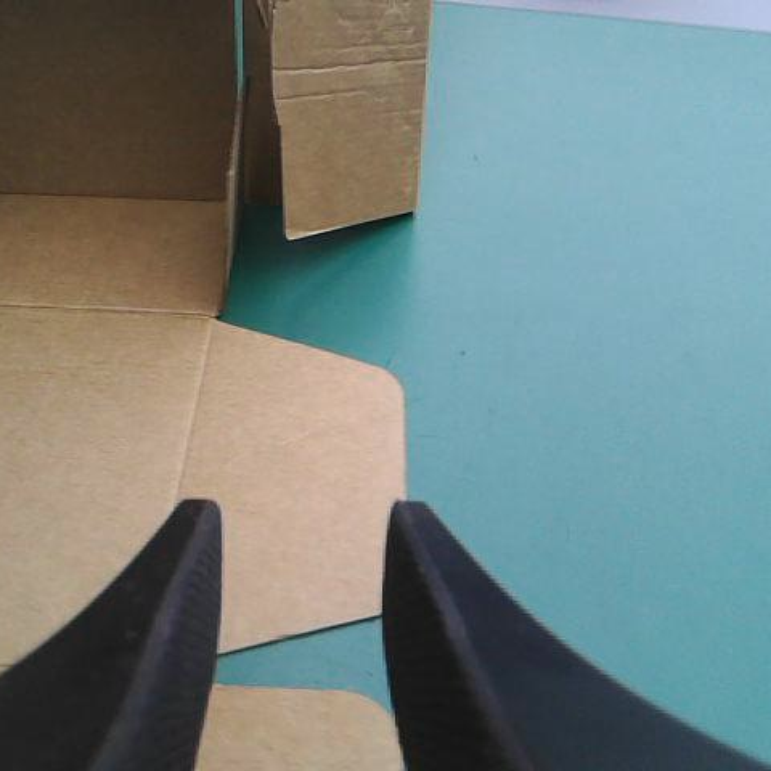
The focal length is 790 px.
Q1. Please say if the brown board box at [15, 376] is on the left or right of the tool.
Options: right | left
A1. left

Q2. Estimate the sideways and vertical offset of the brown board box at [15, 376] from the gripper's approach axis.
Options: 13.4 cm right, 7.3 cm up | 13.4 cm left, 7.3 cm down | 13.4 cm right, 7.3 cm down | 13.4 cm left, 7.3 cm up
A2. 13.4 cm left, 7.3 cm down

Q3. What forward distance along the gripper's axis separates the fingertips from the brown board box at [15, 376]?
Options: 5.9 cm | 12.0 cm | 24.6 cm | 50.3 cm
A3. 24.6 cm

